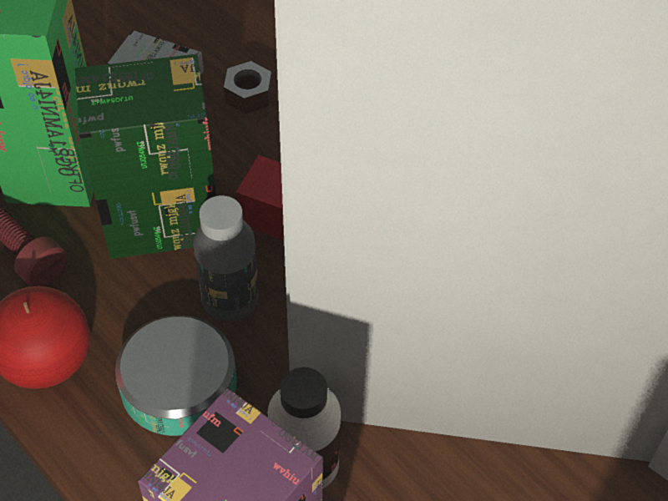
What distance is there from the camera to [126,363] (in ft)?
2.712

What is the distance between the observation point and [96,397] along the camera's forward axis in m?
0.850

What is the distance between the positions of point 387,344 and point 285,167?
17.1 cm

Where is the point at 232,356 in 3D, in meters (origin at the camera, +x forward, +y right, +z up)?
(0.835, -0.073, -0.076)

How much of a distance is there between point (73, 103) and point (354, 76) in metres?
0.389

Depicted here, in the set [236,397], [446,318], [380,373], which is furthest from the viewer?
[380,373]

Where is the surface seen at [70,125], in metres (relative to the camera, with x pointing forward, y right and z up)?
(0.876, -0.199, 0.094)

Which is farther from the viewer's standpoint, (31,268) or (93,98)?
(31,268)

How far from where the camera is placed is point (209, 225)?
2.652 feet

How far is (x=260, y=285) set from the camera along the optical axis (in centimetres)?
90.9

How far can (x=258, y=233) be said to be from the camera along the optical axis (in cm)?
93.8

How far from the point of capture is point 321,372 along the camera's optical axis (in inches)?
31.03

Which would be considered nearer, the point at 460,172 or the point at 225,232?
the point at 460,172

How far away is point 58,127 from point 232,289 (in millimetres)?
181

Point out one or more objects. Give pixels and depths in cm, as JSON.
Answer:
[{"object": "can", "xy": [174, 372], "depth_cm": 82.3}, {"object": "bottle", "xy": [225, 260], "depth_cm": 82.7}]

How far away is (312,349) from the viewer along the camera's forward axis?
0.765 meters

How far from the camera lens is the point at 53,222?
0.942m

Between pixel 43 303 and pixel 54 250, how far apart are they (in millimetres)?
78
